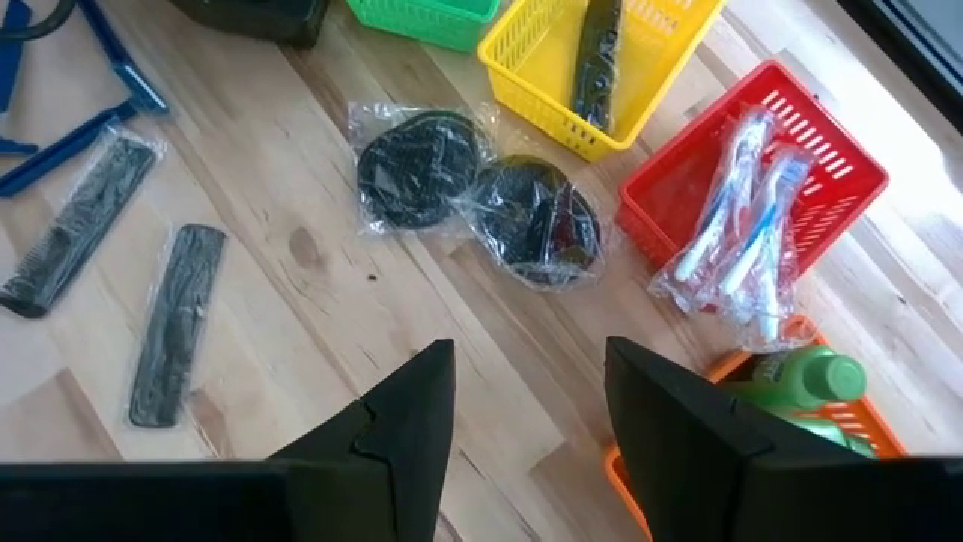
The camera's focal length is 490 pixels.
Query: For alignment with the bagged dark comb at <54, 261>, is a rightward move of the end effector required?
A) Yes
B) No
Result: B
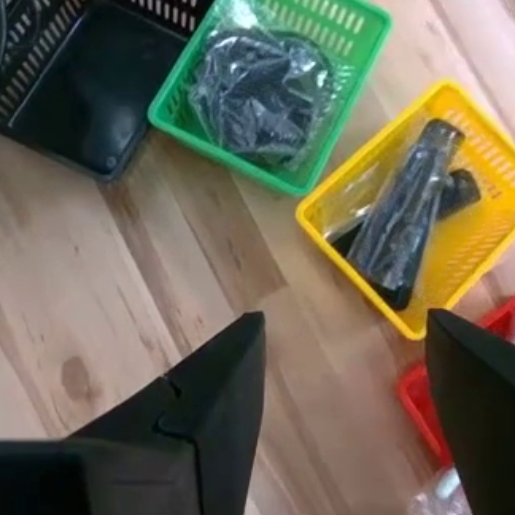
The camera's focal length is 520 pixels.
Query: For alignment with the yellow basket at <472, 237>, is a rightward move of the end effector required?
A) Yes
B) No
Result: A
